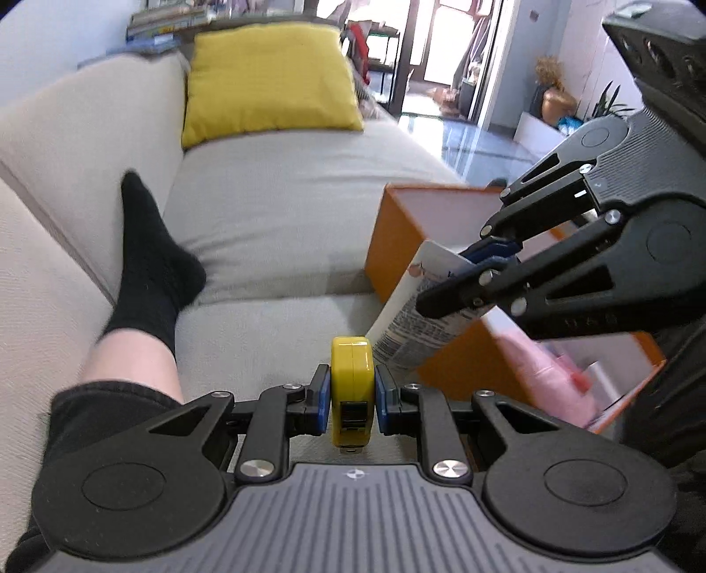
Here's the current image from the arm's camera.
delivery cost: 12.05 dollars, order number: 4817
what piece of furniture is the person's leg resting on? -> a light-coloured sofa
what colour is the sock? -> the sock is black.
Between the orange box at (x=392, y=238) and the yellow tape measure at (x=350, y=366), which is nearer the lens? -> That would be the yellow tape measure.
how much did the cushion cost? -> i can't tell the cushion's price from a photo.
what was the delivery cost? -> 12.05 dollars
